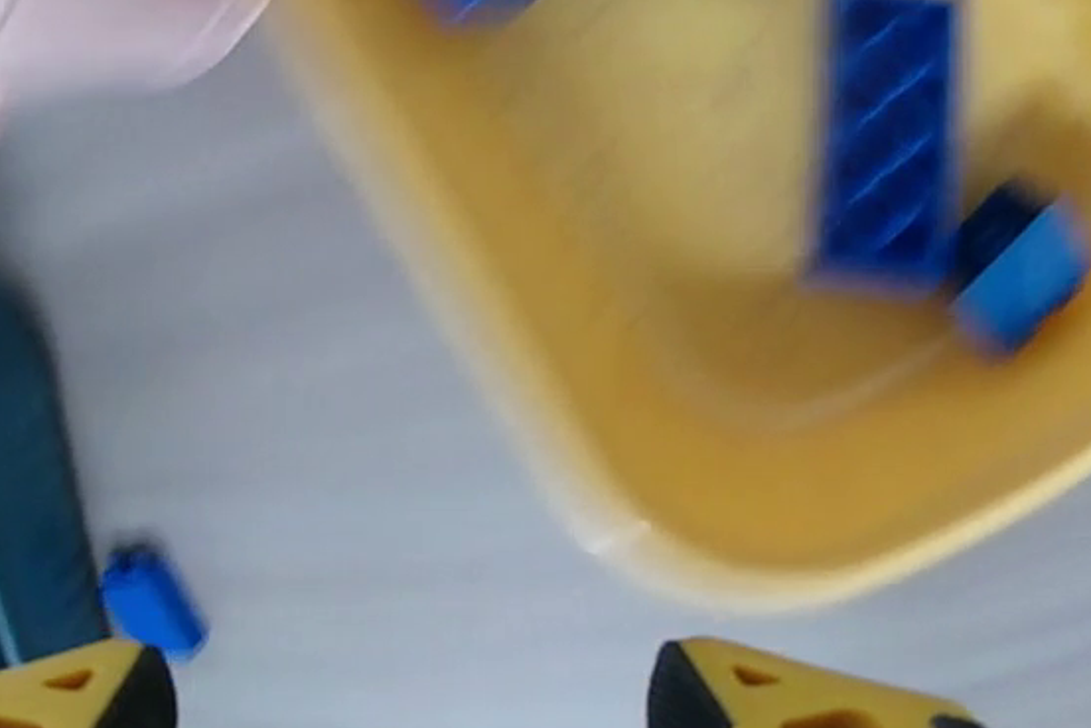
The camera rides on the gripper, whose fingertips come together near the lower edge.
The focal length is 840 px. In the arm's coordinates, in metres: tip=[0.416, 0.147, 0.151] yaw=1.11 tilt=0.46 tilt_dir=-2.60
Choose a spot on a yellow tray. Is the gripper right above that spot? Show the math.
Yellow tray: at (590, 170)
Where the gripper would land: (577, 467)
Error right in the image ~ -0.012 m
Error up in the image ~ 0.049 m
Image right, in the arm's axes = (cos(yaw), sin(yaw)) = (cos(1.11), sin(1.11)) = (0.445, 0.896)
Image up, in the arm's axes = (-sin(yaw), cos(yaw)) = (-0.896, 0.445)
Move = error right * image right + error up * image up = -0.012 * (0.445, 0.896) + 0.049 * (-0.896, 0.445) = (-0.049, 0.011) m
Goal = tip + move = (0.416, 0.147) + (-0.049, 0.011) = (0.367, 0.158) m
Distance to move = sqrt((-0.049)**2 + 0.011**2) = 0.050 m
Lined up (within 0.02 m)? 0.050 >= 0.02, so no
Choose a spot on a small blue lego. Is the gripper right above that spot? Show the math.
Small blue lego: at (1024, 257)
Where the gripper would land: (577, 467)
Error right in the image ~ 0.090 m
Error up in the image ~ 0.040 m
Image right, in the arm's axes = (cos(yaw), sin(yaw)) = (cos(1.11), sin(1.11)) = (0.445, 0.896)
Image up, in the arm's axes = (-sin(yaw), cos(yaw)) = (-0.896, 0.445)
Move = error right * image right + error up * image up = 0.090 * (0.445, 0.896) + 0.040 * (-0.896, 0.445) = (0.004, 0.098) m
Goal = tip + move = (0.416, 0.147) + (0.004, 0.098) = (0.420, 0.245) m
Distance to move = sqrt(0.004**2 + 0.098**2) = 0.098 m
Lined up (within 0.02 m)? 0.098 >= 0.02, so no
